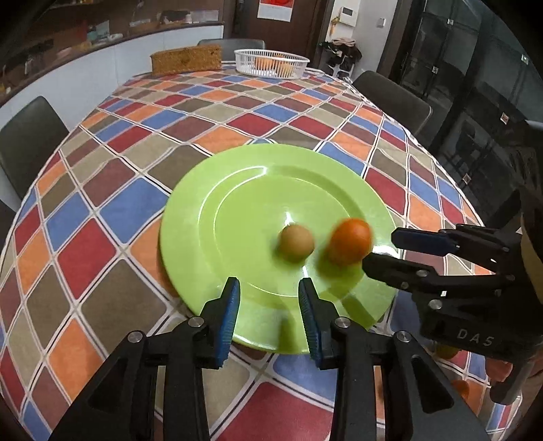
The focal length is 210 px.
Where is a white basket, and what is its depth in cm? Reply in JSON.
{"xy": [264, 63], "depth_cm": 49.8}
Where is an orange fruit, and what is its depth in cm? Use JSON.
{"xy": [349, 244], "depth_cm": 15.2}
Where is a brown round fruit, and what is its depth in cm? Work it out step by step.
Location: (297, 242)
Endpoints: (282, 229), (308, 255)
Span in pixels = √((308 - 282)² + (255 - 229)²) = 37 px
True span ≈ 2.9 cm
Distance from the camera = focal length × true span / span in pixels = 210 × 2.9 / 37 = 16.5 cm
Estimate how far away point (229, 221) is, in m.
0.185
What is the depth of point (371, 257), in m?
0.131
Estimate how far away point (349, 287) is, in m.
0.156
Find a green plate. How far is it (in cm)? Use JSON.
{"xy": [227, 213], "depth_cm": 18.8}
